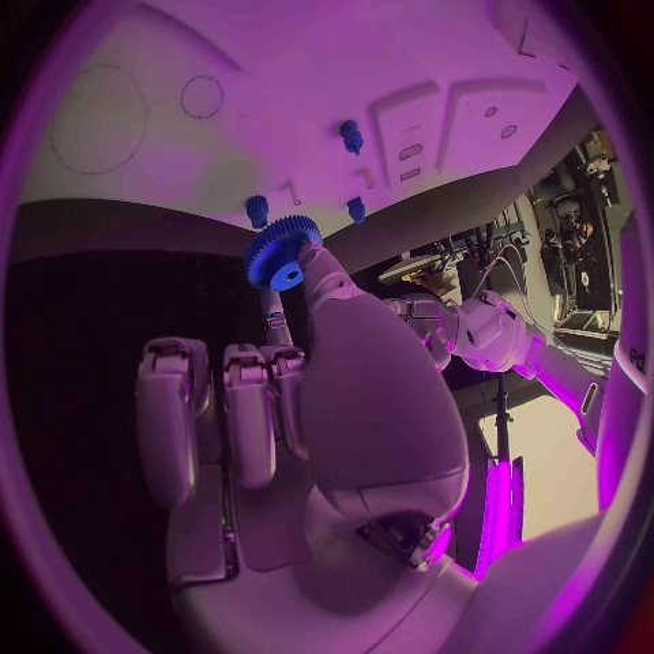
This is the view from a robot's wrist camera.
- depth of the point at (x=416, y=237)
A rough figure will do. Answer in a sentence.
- The point at (x=416, y=237) sits 45 cm from the camera.
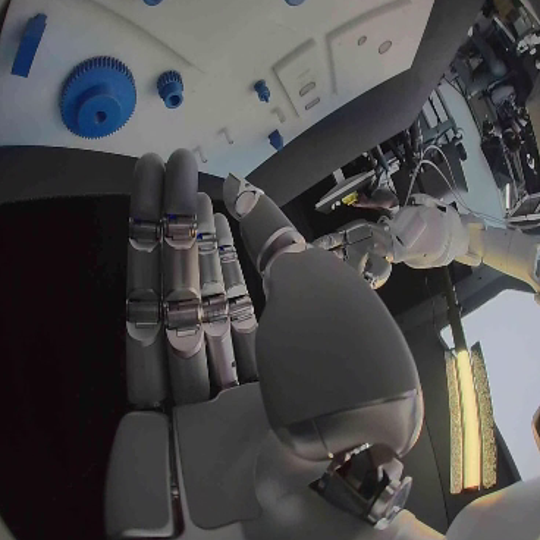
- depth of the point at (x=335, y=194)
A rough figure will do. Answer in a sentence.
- The point at (x=335, y=194) sits 158 cm from the camera.
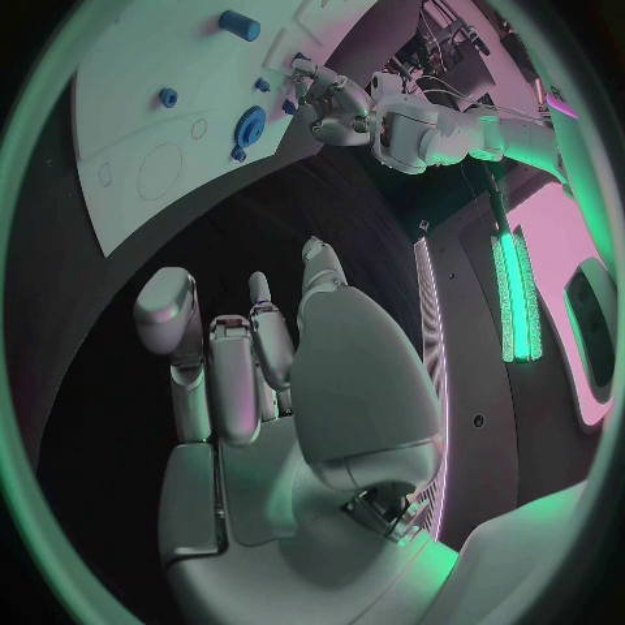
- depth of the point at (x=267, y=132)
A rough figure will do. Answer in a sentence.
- The point at (x=267, y=132) sits 27 cm from the camera.
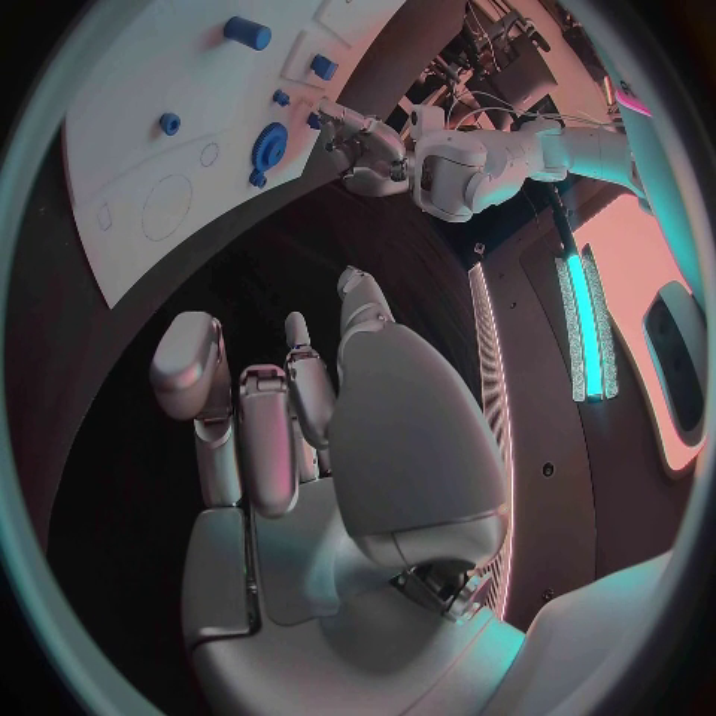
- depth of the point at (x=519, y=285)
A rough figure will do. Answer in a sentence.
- The point at (x=519, y=285) sits 165 cm from the camera.
